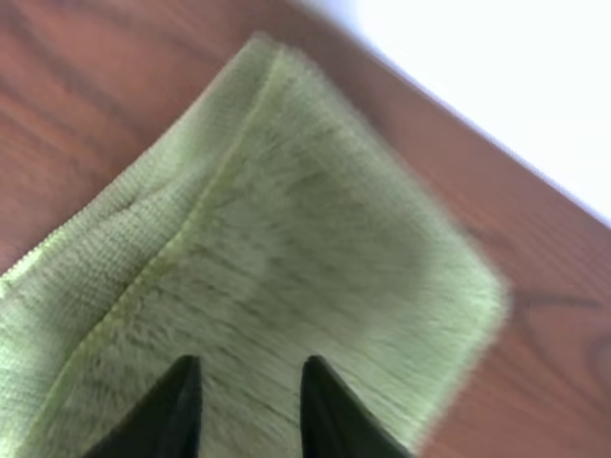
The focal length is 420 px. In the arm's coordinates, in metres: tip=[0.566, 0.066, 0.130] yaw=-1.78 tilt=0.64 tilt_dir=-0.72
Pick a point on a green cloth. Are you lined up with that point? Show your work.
Green cloth: pixel (265, 252)
Where the gripper would land, going straight down: (157, 314)
Error right in the image ≈ 0.061 m
Error up in the image ≈ 0.034 m
Image right, in the arm's axes = (cos(yaw), sin(yaw)) = (cos(-1.78), sin(-1.78)) = (-0.208, -0.978)
Image up, in the arm's axes = (-sin(yaw), cos(yaw)) = (0.978, -0.208)
Move = error right * image right + error up * image up = 0.061 * (-0.208, -0.978) + 0.034 * (0.978, -0.208) = (0.021, -0.067) m
Target = tip + move = (0.566, 0.066) + (0.021, -0.067) = (0.587, -0.001) m
Length of the move = sqrt(0.021^2 + (-0.067)^2) = 0.070 m
Lined up (within 0.02 m)? 0.070 >= 0.02, so no
